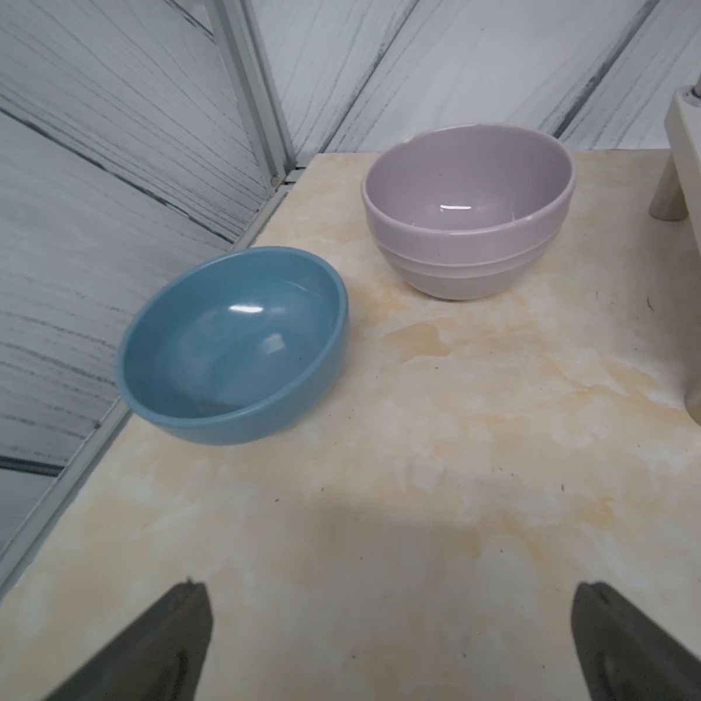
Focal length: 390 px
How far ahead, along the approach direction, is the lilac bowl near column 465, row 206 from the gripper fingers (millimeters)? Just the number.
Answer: 213
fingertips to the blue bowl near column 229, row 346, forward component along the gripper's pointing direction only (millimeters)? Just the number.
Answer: 150
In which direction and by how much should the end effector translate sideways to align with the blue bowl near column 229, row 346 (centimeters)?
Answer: left: 8.8
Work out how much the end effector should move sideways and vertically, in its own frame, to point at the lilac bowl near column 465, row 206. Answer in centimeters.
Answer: right: 5.7; up: 6.2
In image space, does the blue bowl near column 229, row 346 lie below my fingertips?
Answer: no
